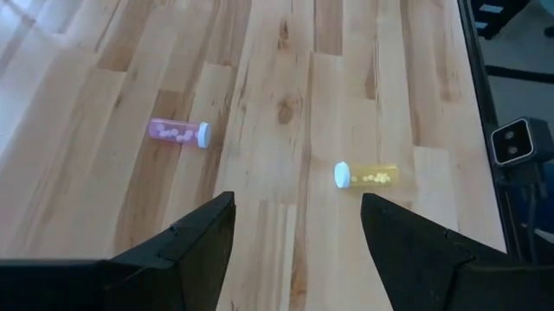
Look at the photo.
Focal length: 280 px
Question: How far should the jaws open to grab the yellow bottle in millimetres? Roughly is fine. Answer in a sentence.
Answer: I'd estimate 24 millimeters.

